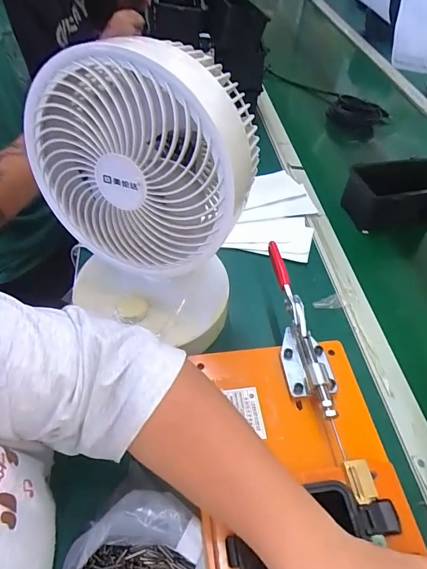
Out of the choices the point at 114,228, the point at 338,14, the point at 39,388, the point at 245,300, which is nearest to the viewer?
the point at 39,388

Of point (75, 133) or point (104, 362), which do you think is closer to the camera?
point (104, 362)

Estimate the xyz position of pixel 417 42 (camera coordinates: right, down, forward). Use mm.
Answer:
(243, -289, 452)

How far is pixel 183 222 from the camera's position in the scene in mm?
374

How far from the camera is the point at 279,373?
403 millimetres

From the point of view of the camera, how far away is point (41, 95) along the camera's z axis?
1.151 feet

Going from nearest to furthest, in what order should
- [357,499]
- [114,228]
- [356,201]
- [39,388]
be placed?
[39,388], [357,499], [114,228], [356,201]

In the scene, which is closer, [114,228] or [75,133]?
[75,133]

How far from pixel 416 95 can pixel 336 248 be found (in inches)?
27.11

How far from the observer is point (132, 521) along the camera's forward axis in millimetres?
342

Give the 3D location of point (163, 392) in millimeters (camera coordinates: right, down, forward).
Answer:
(-39, 83, 292)

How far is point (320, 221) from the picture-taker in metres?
0.686

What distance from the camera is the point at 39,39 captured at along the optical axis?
2.819ft

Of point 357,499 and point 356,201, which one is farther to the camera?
point 356,201

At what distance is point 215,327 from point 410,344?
34.3cm

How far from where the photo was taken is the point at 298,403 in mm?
387

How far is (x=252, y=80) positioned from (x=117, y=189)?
58.0 cm

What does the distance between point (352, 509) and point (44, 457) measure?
0.907ft

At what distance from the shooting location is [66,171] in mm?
390

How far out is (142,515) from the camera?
0.342 meters

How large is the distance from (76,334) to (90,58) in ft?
0.734

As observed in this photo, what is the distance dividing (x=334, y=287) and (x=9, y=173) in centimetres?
49.4

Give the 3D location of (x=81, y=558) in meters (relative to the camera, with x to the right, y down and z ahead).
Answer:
(-0.114, 0.236, 0.327)
